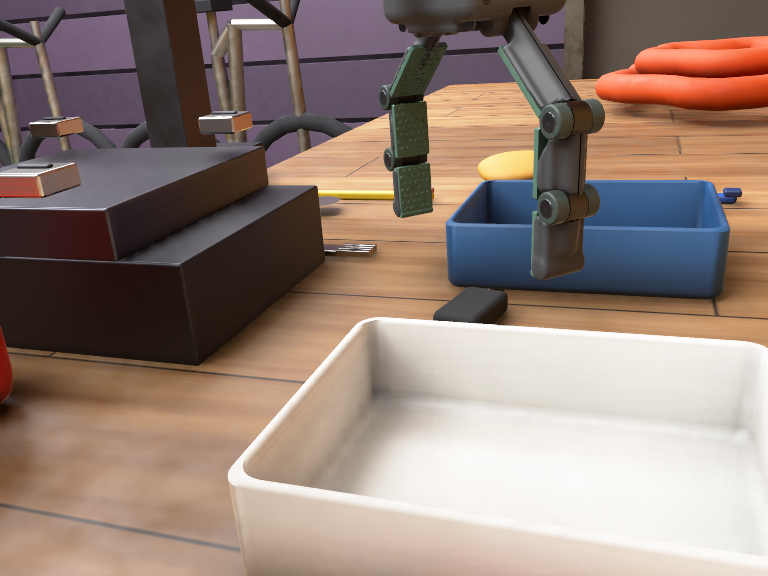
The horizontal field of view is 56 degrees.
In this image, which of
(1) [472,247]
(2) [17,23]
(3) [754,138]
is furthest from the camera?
(2) [17,23]

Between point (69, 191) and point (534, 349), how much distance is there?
29.0 centimetres

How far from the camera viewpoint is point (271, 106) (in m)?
3.23

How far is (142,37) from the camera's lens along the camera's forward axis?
770 mm

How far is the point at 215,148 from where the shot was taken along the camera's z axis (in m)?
0.54

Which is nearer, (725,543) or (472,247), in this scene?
(725,543)

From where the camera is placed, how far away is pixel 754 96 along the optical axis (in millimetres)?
966

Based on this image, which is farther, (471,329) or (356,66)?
(356,66)

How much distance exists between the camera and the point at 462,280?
18.69 inches

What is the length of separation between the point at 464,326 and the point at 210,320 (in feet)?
0.53

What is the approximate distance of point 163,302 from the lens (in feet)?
1.27

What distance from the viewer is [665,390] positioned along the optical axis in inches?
11.59

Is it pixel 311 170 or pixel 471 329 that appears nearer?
pixel 471 329

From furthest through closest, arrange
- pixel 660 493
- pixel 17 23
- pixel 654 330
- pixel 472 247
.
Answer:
pixel 17 23, pixel 472 247, pixel 654 330, pixel 660 493

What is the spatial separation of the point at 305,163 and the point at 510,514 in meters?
0.74

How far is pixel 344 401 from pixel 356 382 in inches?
0.58

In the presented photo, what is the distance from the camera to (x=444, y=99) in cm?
151.7

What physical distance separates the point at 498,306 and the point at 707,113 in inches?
33.17

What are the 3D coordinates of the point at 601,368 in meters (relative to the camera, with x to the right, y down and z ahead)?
(0.090, 0.033, 0.300)

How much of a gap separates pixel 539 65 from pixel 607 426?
16.6 centimetres

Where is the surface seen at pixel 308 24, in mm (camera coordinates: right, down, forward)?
(-319, -1113, 3047)

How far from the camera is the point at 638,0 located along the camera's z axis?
8.922 feet

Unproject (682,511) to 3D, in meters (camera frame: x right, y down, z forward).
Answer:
(0.104, 0.078, 0.252)
